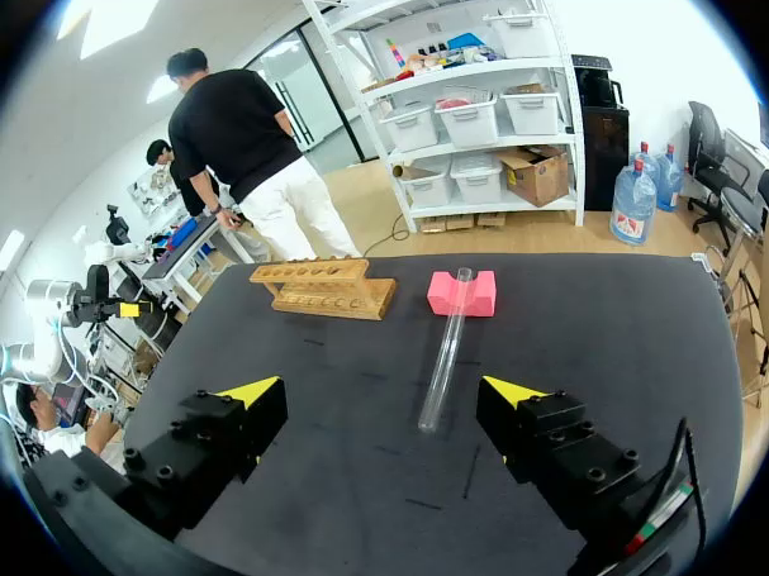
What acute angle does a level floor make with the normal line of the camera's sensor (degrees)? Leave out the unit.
41
